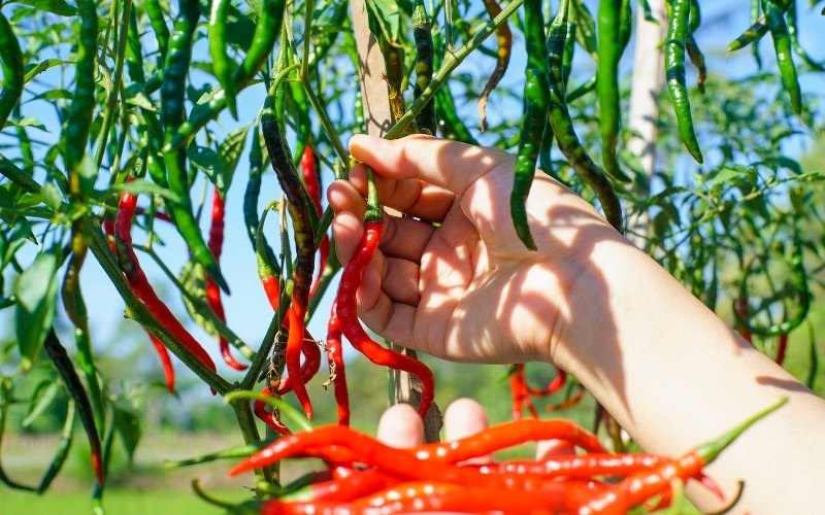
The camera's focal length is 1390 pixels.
the green chili pepper at <301, 246> length: 144 millimetres.
the curved red pepper at <360, 333> depth from viewpoint: 688 millimetres.
